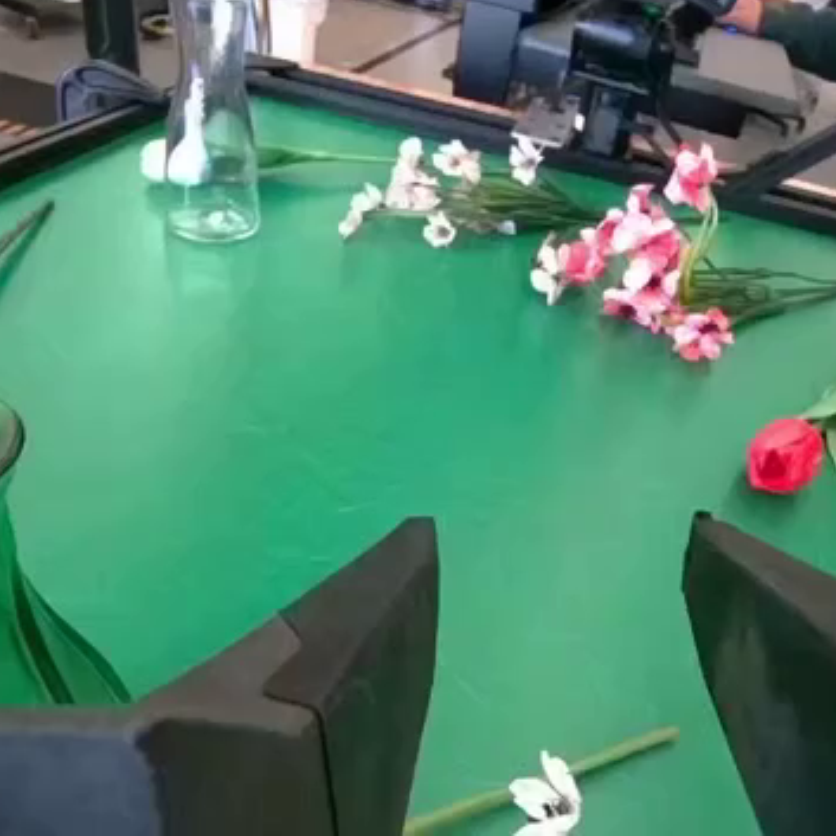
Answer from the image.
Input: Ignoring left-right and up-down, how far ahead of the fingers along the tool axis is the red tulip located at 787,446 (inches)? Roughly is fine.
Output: Roughly 9 inches
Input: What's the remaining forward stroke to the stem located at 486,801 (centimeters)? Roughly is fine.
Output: Roughly 8 centimeters
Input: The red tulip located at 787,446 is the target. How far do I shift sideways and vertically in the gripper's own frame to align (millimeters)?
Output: Right by 123 millimeters and down by 78 millimeters
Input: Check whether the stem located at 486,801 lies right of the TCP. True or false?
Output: False
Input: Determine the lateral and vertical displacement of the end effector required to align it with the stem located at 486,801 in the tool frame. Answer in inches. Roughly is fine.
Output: Left by 1 inch and down by 5 inches
